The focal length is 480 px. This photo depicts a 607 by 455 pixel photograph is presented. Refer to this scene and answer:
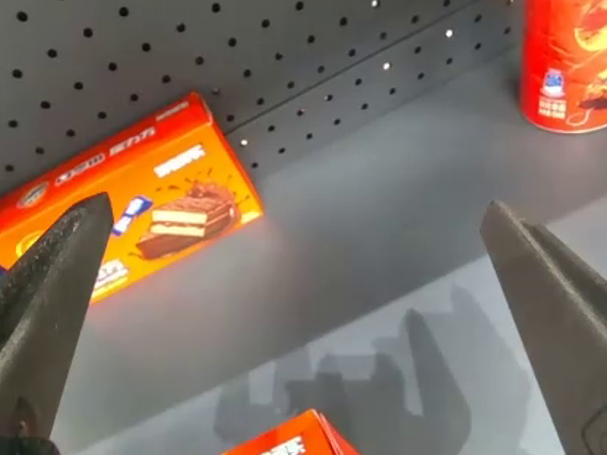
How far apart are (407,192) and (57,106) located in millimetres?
241

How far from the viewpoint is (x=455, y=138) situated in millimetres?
377

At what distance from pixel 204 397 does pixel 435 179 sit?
8.55 inches

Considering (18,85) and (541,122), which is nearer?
(18,85)

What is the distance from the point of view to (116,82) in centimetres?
30.4

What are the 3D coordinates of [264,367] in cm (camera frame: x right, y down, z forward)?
(-2.4, 8.8, 30.4)

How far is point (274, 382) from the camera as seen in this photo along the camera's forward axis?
11.64 inches

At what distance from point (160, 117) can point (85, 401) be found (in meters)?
0.199

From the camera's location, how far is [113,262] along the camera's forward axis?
1.157 feet

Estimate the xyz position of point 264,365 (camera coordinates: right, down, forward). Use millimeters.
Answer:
(-24, 86, 304)

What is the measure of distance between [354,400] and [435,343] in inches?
2.23

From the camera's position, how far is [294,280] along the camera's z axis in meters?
0.337

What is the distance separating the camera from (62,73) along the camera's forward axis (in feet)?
0.937

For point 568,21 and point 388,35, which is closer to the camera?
point 568,21

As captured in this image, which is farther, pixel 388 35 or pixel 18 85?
pixel 388 35

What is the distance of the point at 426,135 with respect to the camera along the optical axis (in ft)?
1.268

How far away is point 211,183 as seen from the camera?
13.24 inches

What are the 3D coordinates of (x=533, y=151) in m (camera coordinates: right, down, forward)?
(0.157, -0.052, 0.353)

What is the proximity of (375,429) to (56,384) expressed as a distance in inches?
8.26

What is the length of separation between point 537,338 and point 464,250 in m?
0.222

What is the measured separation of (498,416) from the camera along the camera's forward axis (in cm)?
25.7
